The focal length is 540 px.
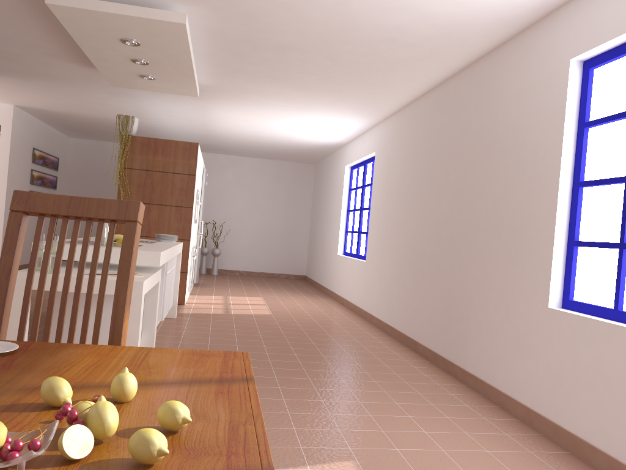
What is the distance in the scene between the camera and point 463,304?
418cm

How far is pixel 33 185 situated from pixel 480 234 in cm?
777

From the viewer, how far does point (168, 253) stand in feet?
13.9

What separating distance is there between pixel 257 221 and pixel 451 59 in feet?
25.0

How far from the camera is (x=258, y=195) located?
453 inches

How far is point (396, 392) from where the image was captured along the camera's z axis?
364 centimetres

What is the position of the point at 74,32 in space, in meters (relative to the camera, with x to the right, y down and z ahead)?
(-1.78, -1.51, 4.05)

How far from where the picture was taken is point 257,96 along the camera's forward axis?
611 centimetres

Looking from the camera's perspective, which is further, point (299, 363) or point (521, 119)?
point (299, 363)

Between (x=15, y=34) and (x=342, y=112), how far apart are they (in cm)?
346

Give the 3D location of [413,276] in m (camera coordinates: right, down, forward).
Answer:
(0.98, 0.41, 5.30)

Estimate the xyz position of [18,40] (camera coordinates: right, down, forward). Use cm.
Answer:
(-263, -173, 483)

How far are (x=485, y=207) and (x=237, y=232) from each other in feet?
26.2

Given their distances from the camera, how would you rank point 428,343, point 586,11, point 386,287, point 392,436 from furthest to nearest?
point 386,287, point 428,343, point 586,11, point 392,436

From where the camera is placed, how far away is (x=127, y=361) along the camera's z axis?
1.05m

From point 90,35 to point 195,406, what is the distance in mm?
4002

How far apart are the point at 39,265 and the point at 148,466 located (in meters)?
3.03

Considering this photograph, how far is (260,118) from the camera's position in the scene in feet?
24.0

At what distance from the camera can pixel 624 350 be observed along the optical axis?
2521mm

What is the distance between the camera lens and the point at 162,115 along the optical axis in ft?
25.2

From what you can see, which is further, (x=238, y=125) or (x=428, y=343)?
(x=238, y=125)

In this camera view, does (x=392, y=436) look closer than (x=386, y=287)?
Yes

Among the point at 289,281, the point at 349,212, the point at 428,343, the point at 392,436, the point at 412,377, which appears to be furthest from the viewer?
the point at 289,281
